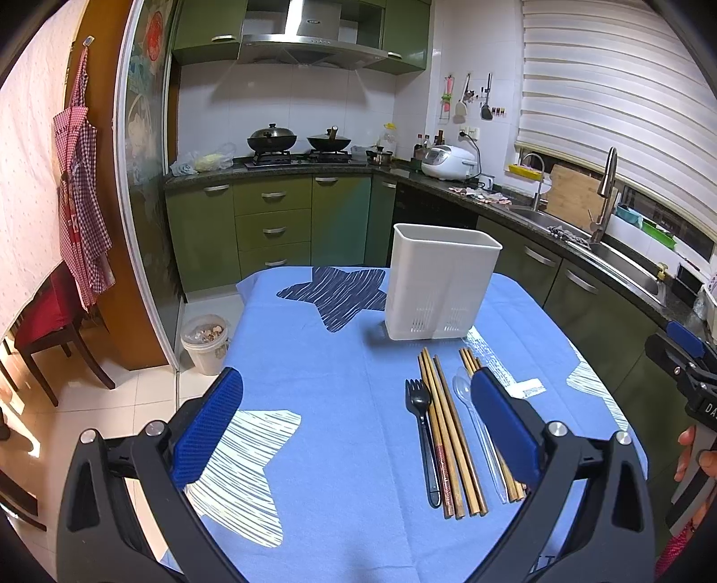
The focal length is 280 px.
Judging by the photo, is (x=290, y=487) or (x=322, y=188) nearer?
(x=290, y=487)

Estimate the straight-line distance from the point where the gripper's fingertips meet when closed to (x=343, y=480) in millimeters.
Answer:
168

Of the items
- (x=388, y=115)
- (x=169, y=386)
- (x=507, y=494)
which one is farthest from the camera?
(x=388, y=115)

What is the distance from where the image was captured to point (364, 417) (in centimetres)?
28.6

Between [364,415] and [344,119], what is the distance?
221.7 cm

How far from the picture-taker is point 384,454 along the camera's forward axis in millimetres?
247

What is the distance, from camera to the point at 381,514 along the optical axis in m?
0.190

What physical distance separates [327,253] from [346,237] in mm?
169

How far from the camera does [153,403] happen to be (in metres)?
0.936

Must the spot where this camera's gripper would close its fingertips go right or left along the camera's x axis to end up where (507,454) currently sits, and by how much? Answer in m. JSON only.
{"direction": "right", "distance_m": 0.051}

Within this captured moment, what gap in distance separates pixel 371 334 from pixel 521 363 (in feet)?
0.800

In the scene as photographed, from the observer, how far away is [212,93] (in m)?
1.357

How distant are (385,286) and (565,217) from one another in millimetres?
1143

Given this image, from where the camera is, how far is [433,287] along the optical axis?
350mm

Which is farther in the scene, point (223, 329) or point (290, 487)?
point (223, 329)

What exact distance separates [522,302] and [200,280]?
1699 mm

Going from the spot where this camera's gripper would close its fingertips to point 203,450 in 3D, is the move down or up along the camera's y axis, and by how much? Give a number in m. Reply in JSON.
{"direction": "down", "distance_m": 0.017}

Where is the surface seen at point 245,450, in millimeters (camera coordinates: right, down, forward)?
(-112, 159, 233)

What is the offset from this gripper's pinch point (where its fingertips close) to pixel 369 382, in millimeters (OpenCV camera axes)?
(18, 74, 200)

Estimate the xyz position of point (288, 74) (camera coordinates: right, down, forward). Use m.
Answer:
(-0.494, -1.613, 1.506)

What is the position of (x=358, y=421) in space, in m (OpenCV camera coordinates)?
(0.003, 0.139, 0.281)

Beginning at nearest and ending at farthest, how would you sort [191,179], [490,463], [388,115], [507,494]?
[507,494]
[490,463]
[191,179]
[388,115]

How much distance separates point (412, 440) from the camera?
26.3 centimetres

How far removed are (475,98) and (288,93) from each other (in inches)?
52.10

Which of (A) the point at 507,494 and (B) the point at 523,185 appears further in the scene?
(B) the point at 523,185

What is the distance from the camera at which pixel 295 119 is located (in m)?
1.736

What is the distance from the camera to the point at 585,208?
928 mm
